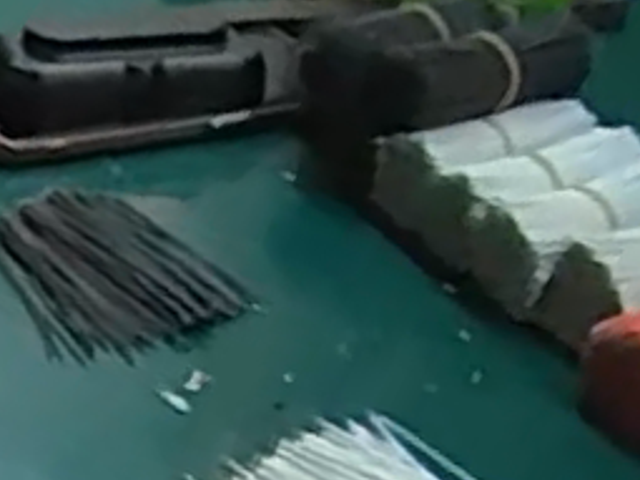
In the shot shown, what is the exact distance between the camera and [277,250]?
526 millimetres

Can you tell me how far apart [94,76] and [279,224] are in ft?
0.329

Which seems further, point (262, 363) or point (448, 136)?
point (448, 136)

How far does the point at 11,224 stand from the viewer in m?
0.508

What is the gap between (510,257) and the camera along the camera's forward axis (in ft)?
1.642

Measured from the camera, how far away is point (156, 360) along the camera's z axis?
18.09 inches

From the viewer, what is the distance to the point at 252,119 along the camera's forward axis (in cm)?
59.9

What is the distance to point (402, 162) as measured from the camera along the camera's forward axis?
54.4cm

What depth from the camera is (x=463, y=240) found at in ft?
1.684

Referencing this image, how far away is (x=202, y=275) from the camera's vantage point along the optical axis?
490 mm

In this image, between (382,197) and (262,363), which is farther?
(382,197)

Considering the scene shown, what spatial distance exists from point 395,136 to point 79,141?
0.397ft

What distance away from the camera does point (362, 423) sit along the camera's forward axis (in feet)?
1.423

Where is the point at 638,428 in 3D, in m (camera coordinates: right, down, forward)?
(0.089, 0.053, 0.435)

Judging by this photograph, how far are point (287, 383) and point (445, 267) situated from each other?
0.312ft

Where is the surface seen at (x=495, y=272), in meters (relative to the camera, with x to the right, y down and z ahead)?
(0.058, 0.011, 0.509)

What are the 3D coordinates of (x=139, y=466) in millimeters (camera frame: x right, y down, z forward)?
(-50, 62, 414)

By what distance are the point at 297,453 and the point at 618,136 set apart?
19.3 cm

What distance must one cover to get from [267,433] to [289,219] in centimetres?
13.6

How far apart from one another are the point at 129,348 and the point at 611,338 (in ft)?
0.473
